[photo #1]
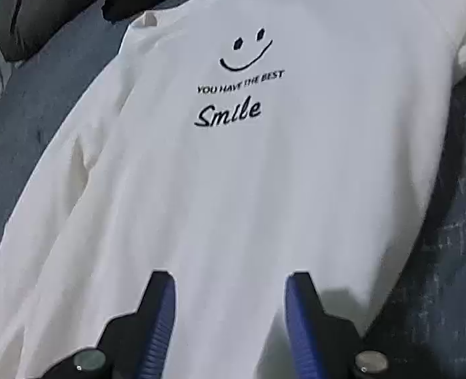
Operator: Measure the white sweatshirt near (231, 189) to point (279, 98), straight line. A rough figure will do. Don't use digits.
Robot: fifty-two millimetres
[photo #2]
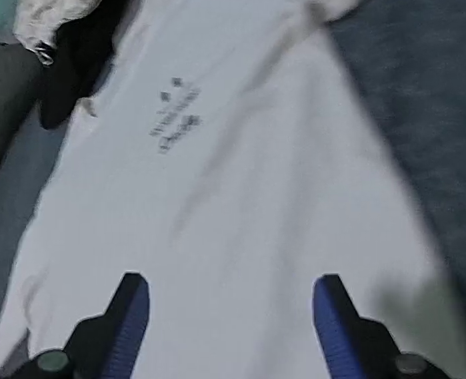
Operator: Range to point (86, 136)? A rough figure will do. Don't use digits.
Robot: five hundred thirteen millimetres
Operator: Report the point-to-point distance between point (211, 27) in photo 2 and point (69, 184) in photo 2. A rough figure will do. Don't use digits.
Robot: two hundred ninety-two millimetres
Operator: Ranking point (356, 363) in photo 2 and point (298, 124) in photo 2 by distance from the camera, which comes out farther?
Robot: point (298, 124) in photo 2
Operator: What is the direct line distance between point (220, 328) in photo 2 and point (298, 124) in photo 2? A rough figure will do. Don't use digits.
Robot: one hundred twenty-five millimetres
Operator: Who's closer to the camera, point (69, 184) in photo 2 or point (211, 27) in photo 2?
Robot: point (211, 27) in photo 2
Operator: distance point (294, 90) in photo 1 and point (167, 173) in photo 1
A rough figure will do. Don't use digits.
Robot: eighty-nine millimetres
